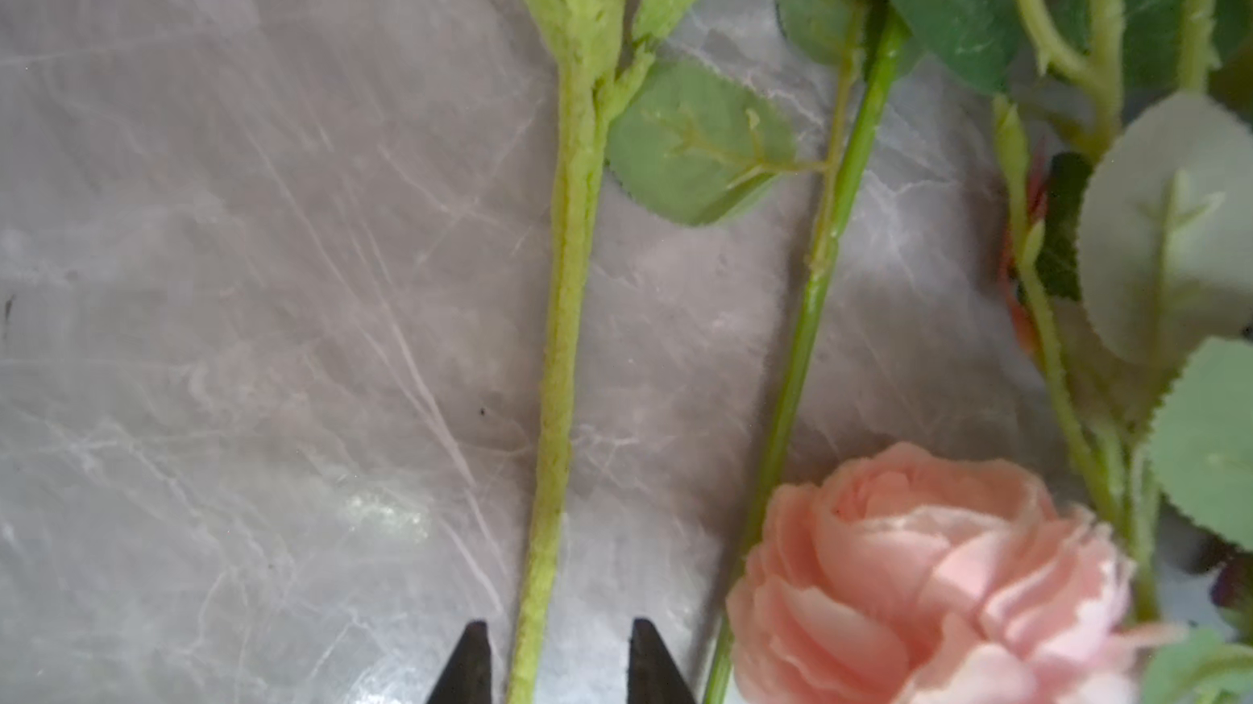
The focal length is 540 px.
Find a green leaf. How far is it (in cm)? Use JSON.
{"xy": [701, 142], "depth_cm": 12.2}
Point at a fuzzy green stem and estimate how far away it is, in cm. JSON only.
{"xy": [577, 182], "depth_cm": 11.7}
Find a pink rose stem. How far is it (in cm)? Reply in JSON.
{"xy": [846, 155], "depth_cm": 12.1}
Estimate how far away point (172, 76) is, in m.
0.122
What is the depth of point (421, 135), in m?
0.124
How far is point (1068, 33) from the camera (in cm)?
10.1
